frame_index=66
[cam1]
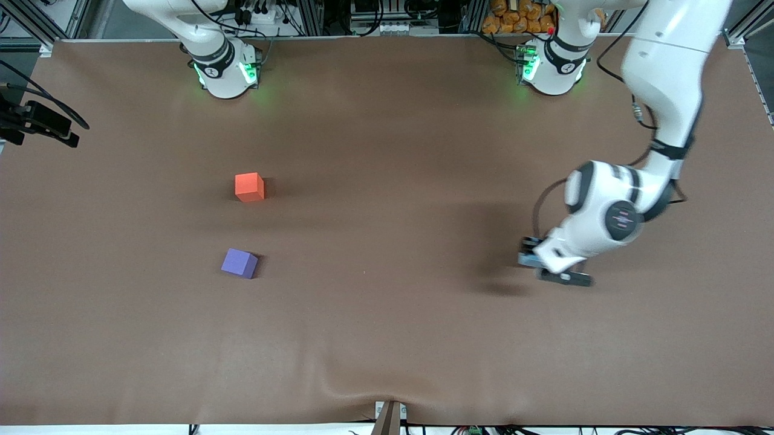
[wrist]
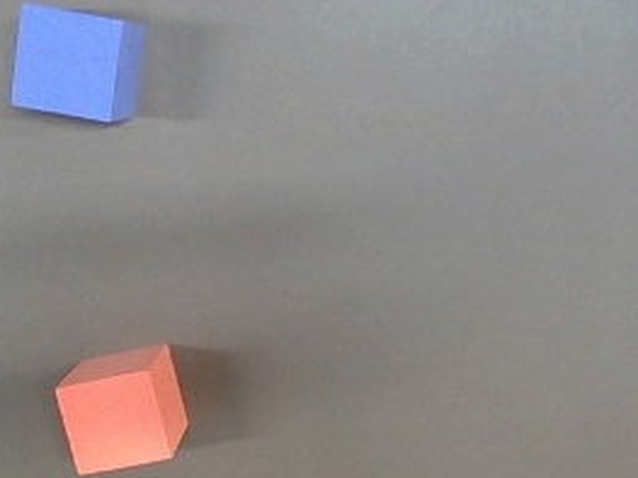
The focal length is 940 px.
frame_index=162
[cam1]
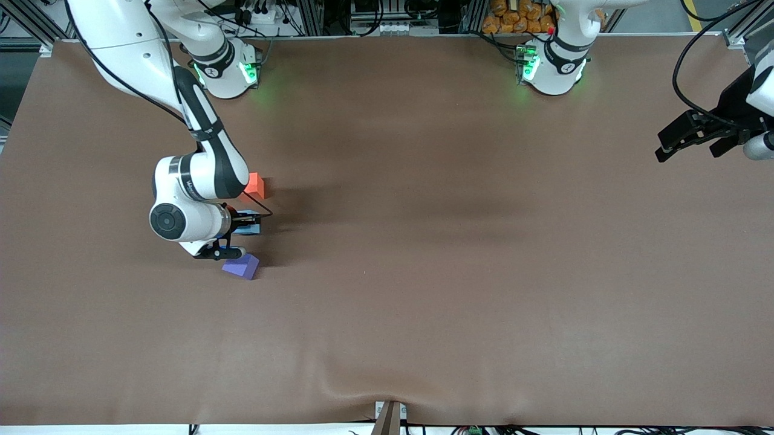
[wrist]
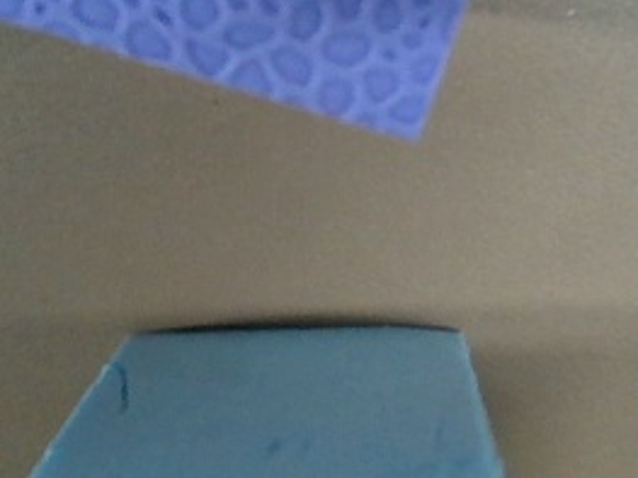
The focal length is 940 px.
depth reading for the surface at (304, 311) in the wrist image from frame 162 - 0.18 meters.
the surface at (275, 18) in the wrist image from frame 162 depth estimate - 0.08 meters.
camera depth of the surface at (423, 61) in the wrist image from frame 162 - 0.08 meters.
